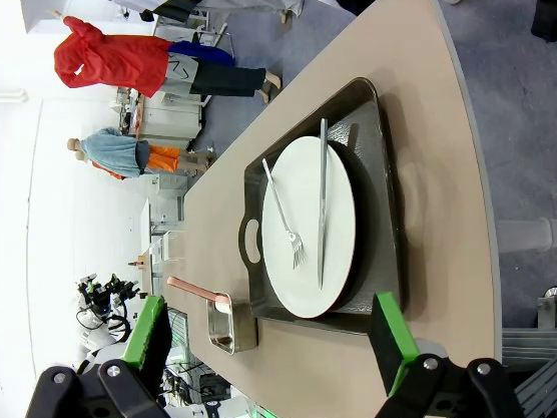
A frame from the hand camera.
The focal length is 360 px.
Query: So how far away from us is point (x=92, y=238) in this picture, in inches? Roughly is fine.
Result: 175 inches
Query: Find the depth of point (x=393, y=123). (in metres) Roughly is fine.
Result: 0.39 metres
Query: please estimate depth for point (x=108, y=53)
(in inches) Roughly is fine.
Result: 78 inches
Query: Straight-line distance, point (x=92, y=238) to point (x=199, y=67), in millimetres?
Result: 3244 millimetres
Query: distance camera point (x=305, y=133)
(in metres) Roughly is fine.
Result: 0.53 metres
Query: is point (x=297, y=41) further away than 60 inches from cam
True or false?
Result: true
